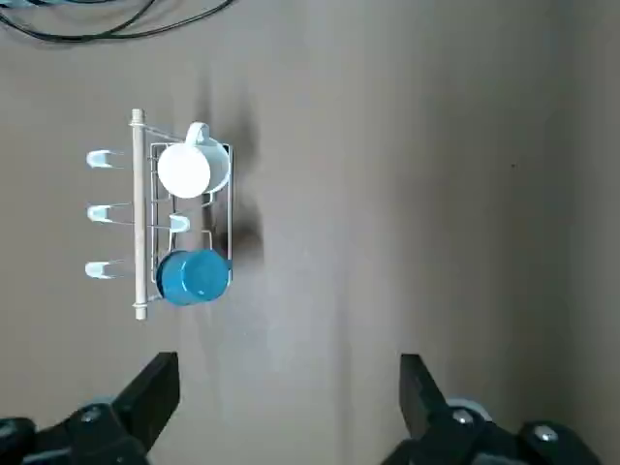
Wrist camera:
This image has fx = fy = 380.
### How does the arm need to move the fingertips, in the gripper frame, to reach the white cup at (192, 167) (mm)?
left: 141mm / up: 97mm / forward: 308mm

### What advance is still needed to bring the fingertips level with the blue cup at (192, 276) (mm)?
296mm

### Relative to where the hand is now, is the blue cup at (192, 276) left or right?
left

